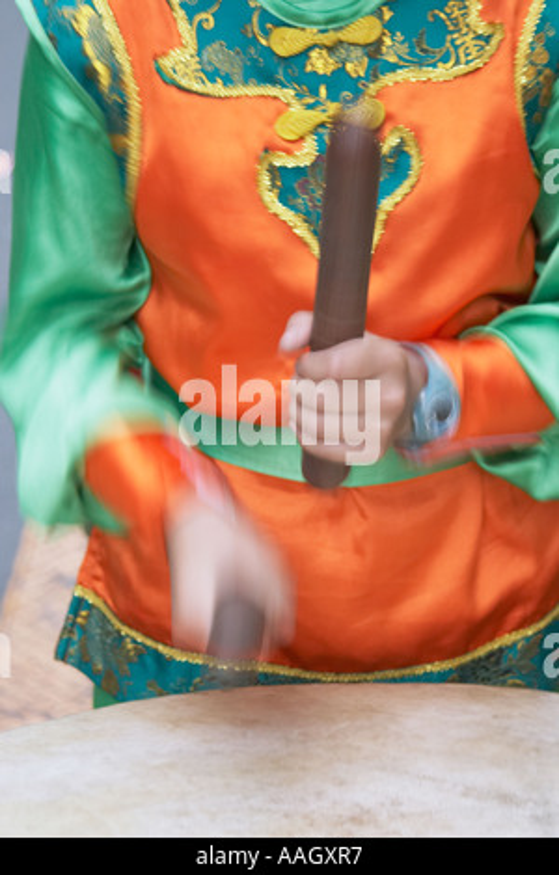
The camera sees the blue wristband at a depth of 108.5 cm.
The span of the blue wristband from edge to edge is 2.7 cm.
